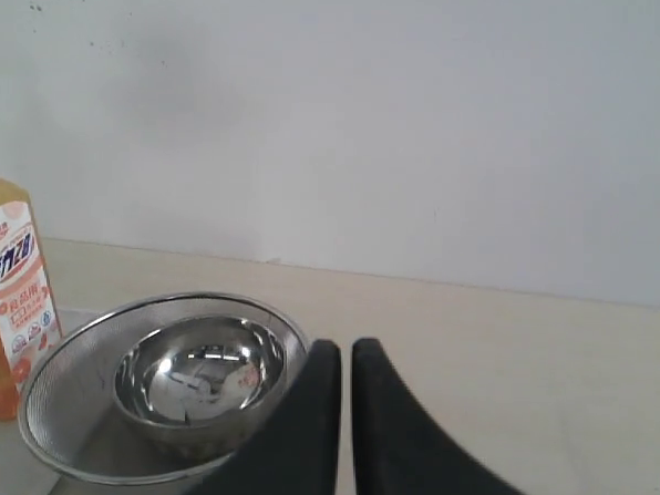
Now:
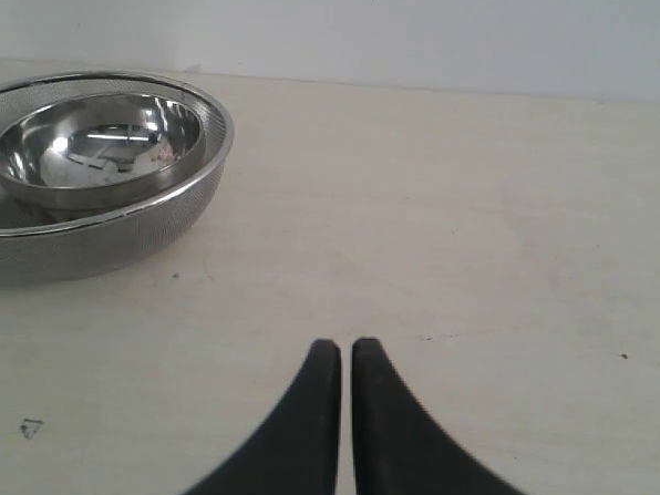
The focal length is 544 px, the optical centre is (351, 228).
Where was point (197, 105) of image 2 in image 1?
[284, 333]
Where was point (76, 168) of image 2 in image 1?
[177, 387]
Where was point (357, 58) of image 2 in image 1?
[420, 259]
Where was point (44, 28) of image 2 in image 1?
[155, 225]
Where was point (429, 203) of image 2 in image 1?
[488, 429]
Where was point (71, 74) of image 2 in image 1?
[180, 296]
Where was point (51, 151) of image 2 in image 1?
[158, 372]
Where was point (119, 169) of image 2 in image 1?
[211, 390]
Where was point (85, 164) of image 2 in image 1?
[184, 383]
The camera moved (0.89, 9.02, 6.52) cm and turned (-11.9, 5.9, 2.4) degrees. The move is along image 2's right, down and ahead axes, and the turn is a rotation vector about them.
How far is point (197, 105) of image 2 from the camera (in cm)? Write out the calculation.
In image 1: (284, 333)
Lens distortion: small
Without the rotation = (284, 333) rotated by (11.9, -5.9, -2.4) degrees = (230, 223)
Parallax in y = 223 - 105 = 118 px
Pixels from centre = 223 - 228 = -5 px
Depth = (focal length · move down - pixels from centre · move ahead) / parallax = (544 · 9.02 - (-5) · 6.52) / 118 = (4906.88 - (-32.6)) / 118 = 4939.48 / 118 = 41.9 cm
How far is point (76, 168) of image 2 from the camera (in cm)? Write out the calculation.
In image 1: (177, 387)
Lens distortion: small
Without the rotation = (177, 387) rotated by (11.9, -5.9, -2.4) degrees = (126, 282)
Parallax in y = 282 - 168 = 114 px
Pixels from centre = 282 - 228 = 54 px
Depth = (focal length · move down - pixels from centre · move ahead) / parallax = (544 · 9.02 - 54 · 6.52) / 114 = (4906.88 - 352.08) / 114 = 4554.8 / 114 = 40.0 cm
